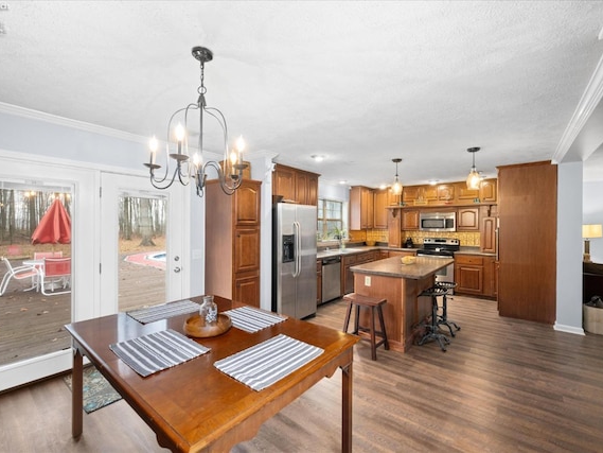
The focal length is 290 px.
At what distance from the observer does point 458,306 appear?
203 inches

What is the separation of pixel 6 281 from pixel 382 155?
14.1 feet

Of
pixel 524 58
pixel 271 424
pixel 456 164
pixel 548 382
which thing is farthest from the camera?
pixel 456 164

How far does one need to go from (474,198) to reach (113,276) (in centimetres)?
629

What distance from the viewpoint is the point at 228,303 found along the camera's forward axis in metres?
2.41

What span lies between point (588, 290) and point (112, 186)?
6.39 meters

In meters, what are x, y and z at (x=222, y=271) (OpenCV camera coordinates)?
(-1.01, 0.57, 3.73)

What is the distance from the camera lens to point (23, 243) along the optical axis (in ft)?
8.98

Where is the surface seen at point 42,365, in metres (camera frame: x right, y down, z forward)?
(-2.37, 1.27, 2.73)

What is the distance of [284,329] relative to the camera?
180cm

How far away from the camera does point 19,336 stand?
2.79m

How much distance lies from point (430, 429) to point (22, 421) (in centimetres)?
297

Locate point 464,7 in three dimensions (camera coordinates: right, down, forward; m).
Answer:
(0.75, -1.00, 1.31)

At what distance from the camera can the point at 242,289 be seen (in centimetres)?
375

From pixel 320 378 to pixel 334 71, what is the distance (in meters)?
1.81

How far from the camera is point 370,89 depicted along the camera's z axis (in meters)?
2.13

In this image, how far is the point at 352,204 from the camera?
7.13m

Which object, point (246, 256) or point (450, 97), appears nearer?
point (450, 97)

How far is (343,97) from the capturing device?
7.42ft

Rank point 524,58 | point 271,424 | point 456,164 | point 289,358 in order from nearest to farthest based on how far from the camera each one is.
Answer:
1. point 289,358
2. point 524,58
3. point 271,424
4. point 456,164

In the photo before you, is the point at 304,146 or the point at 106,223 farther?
the point at 304,146

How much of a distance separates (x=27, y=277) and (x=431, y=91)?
3.88 meters

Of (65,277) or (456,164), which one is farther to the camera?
(456,164)
